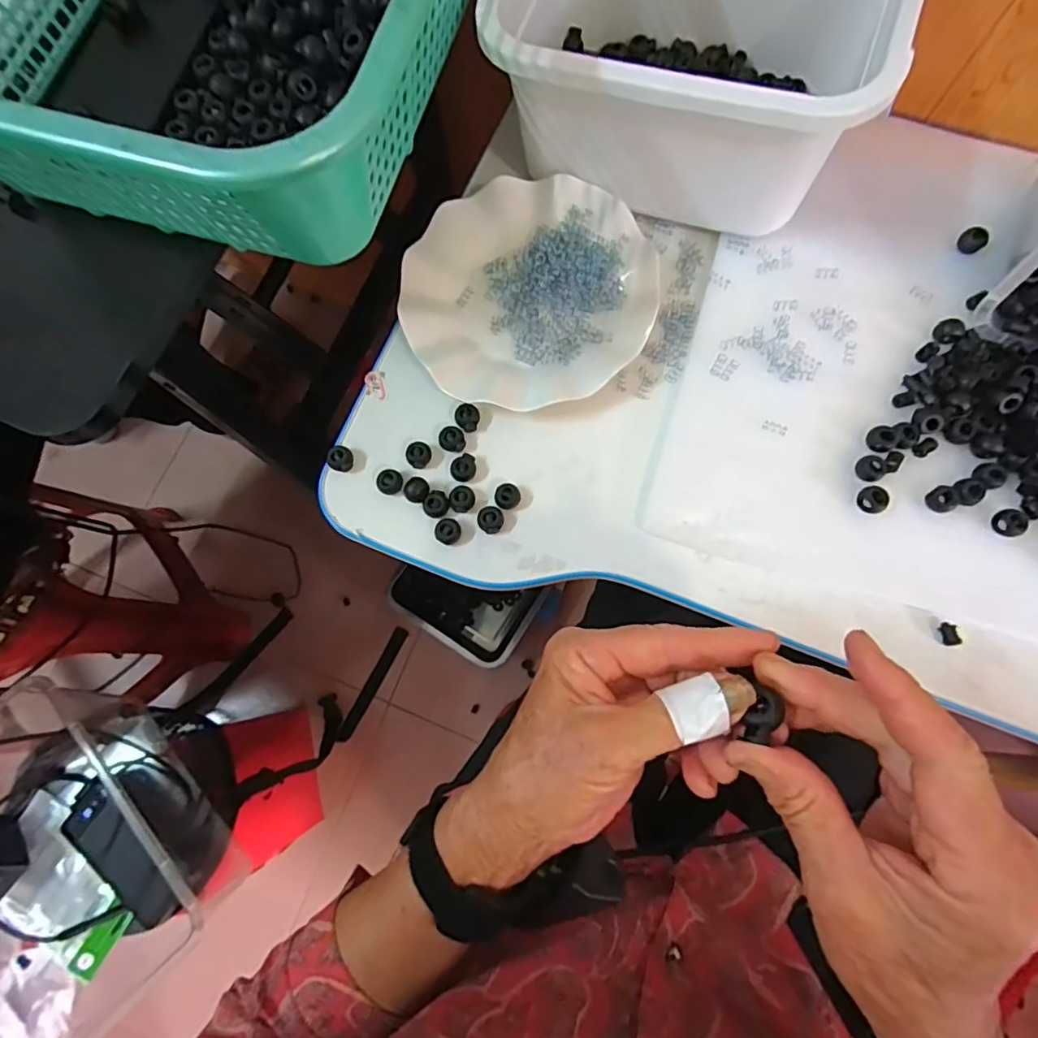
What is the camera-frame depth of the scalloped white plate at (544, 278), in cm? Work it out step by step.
Edge pixels: (399, 292), (660, 292)
Actual size across the line of sight: about 19.1 cm
Size in pixels = 660 - 399 = 261 px
Focal length: about 550 px
Depth = focal length * actual size / size in pixels = 550 * 19.1 / 261 = 40.2 cm
